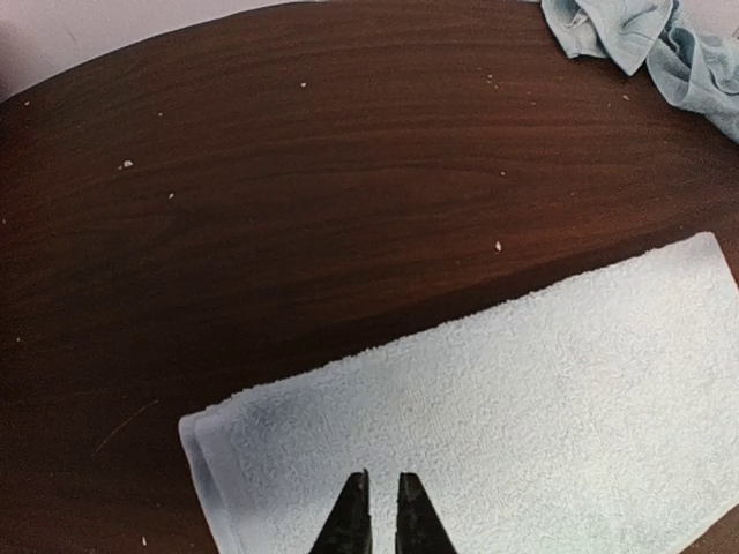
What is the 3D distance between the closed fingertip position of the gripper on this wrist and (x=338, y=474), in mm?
70

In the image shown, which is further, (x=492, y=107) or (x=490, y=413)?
(x=492, y=107)

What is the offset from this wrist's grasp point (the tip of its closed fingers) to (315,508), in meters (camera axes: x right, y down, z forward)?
(-0.029, 0.043, 0.057)

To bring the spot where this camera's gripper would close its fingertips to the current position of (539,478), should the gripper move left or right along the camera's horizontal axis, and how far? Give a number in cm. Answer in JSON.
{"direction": "right", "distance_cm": 7.4}

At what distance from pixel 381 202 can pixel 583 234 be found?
127 mm

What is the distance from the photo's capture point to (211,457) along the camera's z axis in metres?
0.16

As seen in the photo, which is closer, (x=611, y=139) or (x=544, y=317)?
(x=544, y=317)

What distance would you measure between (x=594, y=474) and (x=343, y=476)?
122 mm

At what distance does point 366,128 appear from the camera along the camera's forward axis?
23.8 centimetres

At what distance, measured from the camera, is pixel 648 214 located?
22.9cm

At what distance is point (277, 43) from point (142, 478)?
0.33m

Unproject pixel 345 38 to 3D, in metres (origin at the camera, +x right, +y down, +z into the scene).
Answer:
(-0.028, -0.207, 0.276)

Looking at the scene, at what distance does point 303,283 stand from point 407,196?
0.256ft

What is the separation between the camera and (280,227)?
8.25 inches

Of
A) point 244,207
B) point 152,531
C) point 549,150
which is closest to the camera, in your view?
point 152,531

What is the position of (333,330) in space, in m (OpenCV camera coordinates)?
(-0.023, 0.021, 0.191)

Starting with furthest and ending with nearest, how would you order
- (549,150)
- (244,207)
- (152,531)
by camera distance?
1. (549,150)
2. (244,207)
3. (152,531)

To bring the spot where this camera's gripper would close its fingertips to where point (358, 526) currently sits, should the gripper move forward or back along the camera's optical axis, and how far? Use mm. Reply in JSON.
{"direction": "back", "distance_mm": 25}

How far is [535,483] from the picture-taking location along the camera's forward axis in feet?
0.51

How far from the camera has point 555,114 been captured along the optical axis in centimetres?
25.6

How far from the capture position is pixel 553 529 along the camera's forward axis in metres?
0.15

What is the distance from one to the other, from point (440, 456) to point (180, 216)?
0.20 m

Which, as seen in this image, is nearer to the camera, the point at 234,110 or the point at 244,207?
the point at 244,207

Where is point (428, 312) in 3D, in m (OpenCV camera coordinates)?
(0.025, 0.012, 0.198)

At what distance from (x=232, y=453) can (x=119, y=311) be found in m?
0.11

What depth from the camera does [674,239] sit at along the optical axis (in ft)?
0.73

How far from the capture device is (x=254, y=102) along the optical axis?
245 millimetres
